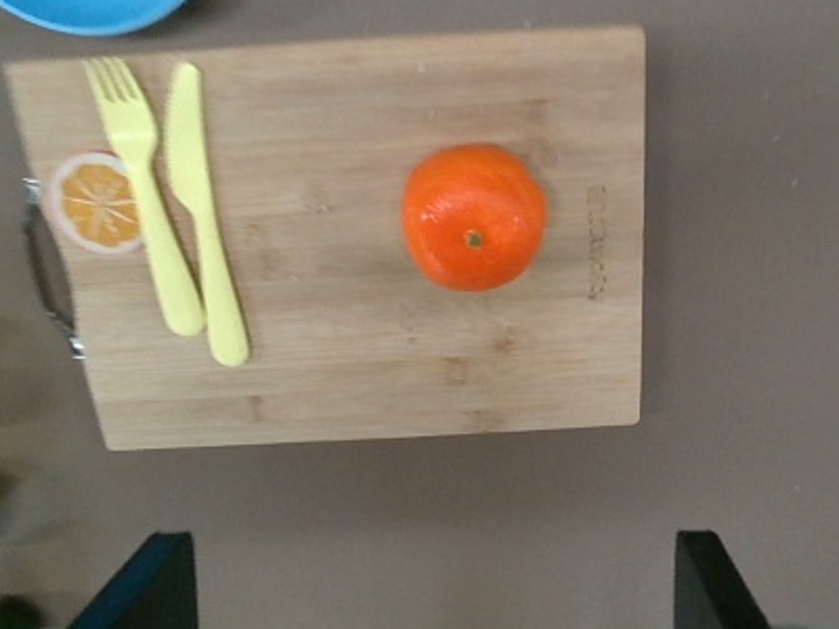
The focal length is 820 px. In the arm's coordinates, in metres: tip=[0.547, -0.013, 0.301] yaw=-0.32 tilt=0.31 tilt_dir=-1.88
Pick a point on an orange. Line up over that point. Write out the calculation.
Orange: pixel (475, 206)
Where the gripper would land: (464, 177)
Error right in the image ≈ 0.005 m
Error up in the image ≈ -0.012 m
Image right, in the arm's axes = (cos(yaw), sin(yaw)) = (cos(-0.32), sin(-0.32)) = (0.949, -0.315)
Image up, in the arm's axes = (-sin(yaw), cos(yaw)) = (0.315, 0.949)
Move = error right * image right + error up * image up = 0.005 * (0.949, -0.315) + (-0.012) * (0.315, 0.949) = (0.001, -0.013) m
New position = tip + move = (0.547, -0.013) + (0.001, -0.013) = (0.548, -0.026) m
Distance to move = sqrt(0.001^2 + (-0.013)^2) = 0.013 m
Lined up before moving (within 0.02 m)? 0.013 < 0.02, so yes
